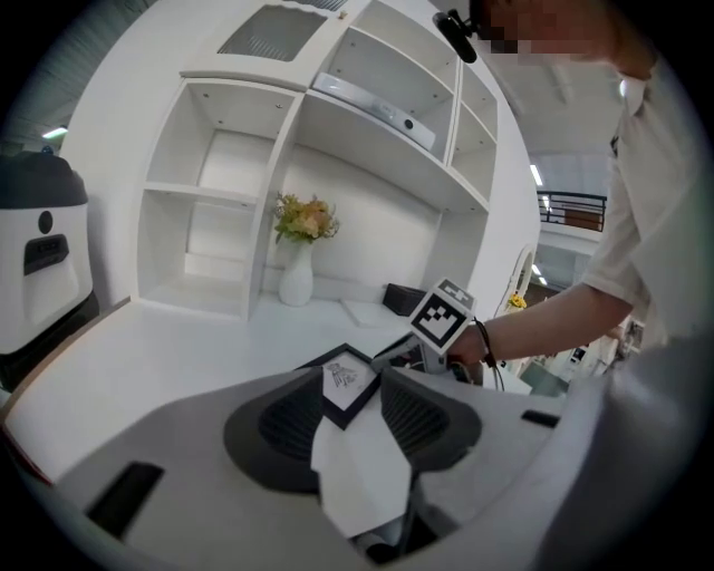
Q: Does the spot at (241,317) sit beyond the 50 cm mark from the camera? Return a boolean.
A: false
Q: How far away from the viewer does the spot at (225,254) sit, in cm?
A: About 46.6 cm from the camera.
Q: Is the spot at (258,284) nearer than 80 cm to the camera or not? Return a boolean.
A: true
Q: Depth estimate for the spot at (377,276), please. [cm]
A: 69.3 cm, roughly.
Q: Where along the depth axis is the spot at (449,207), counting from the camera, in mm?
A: Somewhere near 646 mm.
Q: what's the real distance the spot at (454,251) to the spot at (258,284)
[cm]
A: Looks like 74.0 cm.
